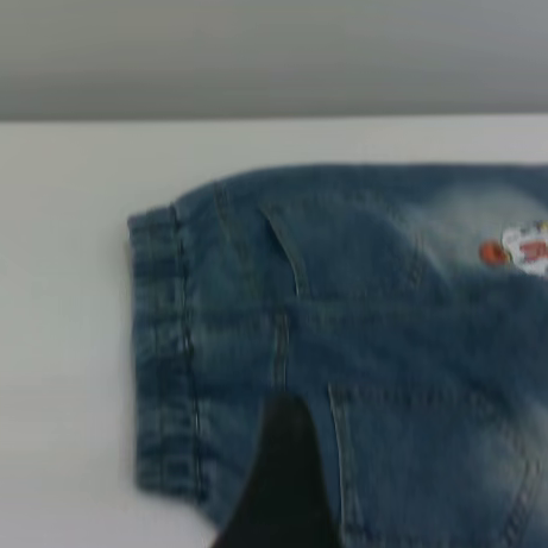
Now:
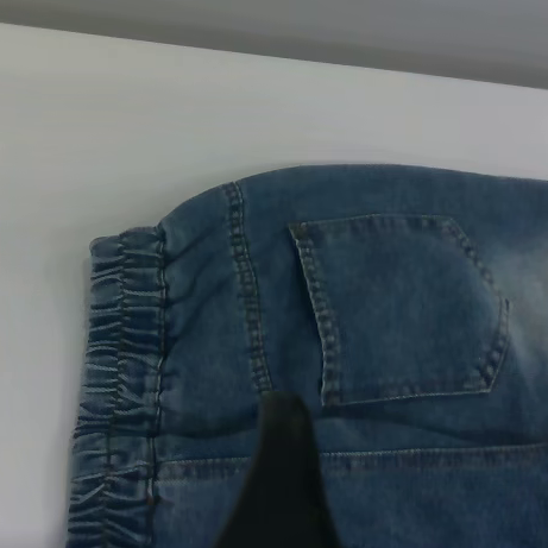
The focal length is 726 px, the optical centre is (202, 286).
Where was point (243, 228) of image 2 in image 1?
[227, 208]
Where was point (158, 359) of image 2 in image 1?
[181, 281]
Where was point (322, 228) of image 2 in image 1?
[283, 204]
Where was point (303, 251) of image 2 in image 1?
[272, 218]
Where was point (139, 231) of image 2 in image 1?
[158, 209]
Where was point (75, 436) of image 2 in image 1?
[132, 330]
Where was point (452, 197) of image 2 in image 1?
[371, 180]
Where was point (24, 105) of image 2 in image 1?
[72, 163]
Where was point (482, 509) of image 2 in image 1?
[420, 347]
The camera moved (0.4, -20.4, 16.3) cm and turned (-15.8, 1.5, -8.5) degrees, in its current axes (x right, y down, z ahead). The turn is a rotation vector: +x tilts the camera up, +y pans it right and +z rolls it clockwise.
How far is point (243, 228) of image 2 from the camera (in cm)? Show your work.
Same point in image 1: (227, 208)
Lens distortion: small
Corrected for the turn = (227, 208) rotated by (15.8, -1.5, 8.5) degrees = (237, -2)
Shift in y = -2 - 228 = -230 px
Pixels from centre = -2 - 286 = -288 px
Depth = (focal length × move down - pixels from centre × move ahead) / shift = (726 × (-20.4) - (-288) × 16.3) / (-230) = (-14810.4 - (-4694.4)) / (-230) = -10116 / (-230) = 44.0 cm
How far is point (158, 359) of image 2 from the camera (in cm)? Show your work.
Same point in image 1: (181, 281)
Lens distortion: small
Corrected for the turn = (181, 281) rotated by (15.8, -1.5, 8.5) degrees = (177, 71)
Shift in y = 71 - 359 = -288 px
Pixels from centre = 71 - 286 = -215 px
Depth = (focal length × move down - pixels from centre × move ahead) / shift = (726 × (-20.4) - (-215) × 16.3) / (-288) = (-14810.4 - (-3504.5)) / (-288) = -11305.9 / (-288) = 39.3 cm
